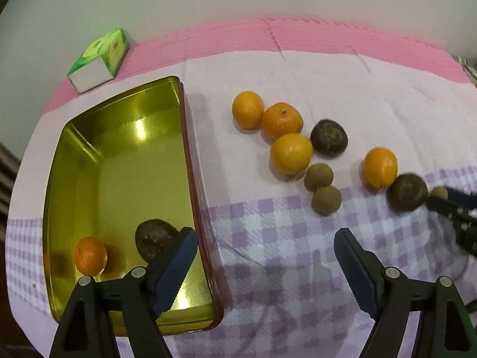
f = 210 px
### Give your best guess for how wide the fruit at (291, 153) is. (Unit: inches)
1.4in

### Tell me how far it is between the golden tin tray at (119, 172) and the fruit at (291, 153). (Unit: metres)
0.181m

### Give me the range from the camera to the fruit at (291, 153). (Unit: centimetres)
16.5cm

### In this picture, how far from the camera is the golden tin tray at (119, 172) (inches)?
7.3in

